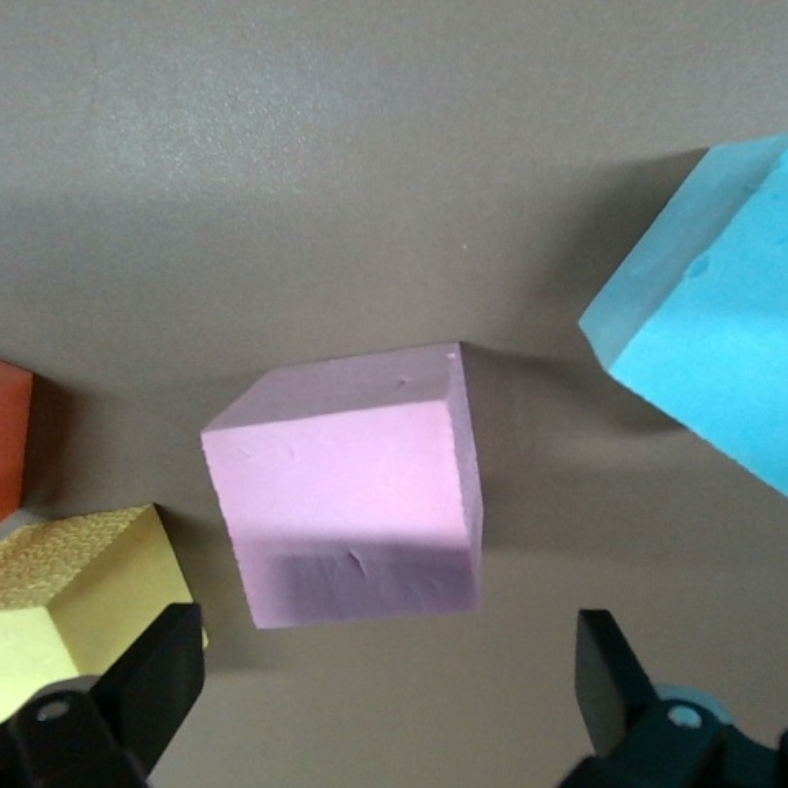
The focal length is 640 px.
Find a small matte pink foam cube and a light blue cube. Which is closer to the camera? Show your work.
Small matte pink foam cube: pixel (343, 460), depth ≈ 15.7 cm
Light blue cube: pixel (777, 312), depth ≈ 13.5 cm
Compare the depths: 13.5 < 15.7
Answer: light blue cube
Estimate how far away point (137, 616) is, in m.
0.218
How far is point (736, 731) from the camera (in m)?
0.106
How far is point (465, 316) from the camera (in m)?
0.201
